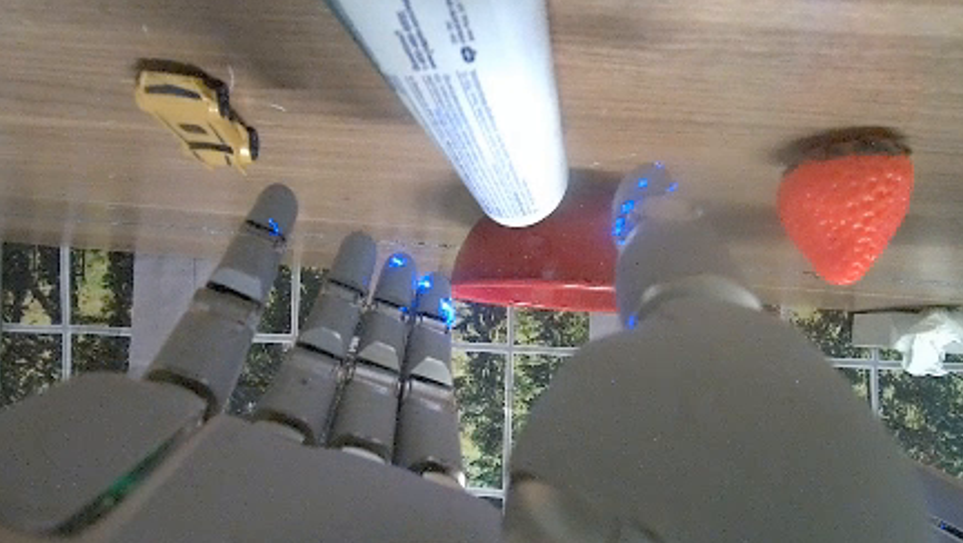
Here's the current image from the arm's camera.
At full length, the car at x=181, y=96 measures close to 5.6 centimeters.
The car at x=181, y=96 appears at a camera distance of 18.2 centimeters.
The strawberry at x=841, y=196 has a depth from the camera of 18.3 centimeters.
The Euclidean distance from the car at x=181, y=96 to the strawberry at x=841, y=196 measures 24.4 centimeters.
